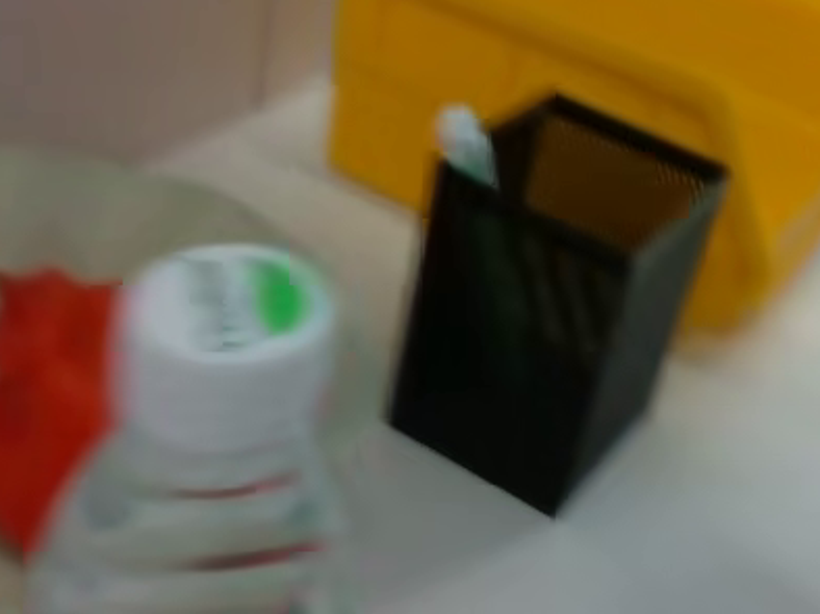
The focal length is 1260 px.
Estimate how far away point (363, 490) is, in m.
0.407
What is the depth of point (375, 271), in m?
0.512
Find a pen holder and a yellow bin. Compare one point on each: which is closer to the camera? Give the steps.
Pen holder: at (558, 269), depth: about 37.0 cm
Yellow bin: at (756, 38), depth: about 57.3 cm
Depths: 37.0 < 57.3
Closer: pen holder
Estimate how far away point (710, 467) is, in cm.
44.6
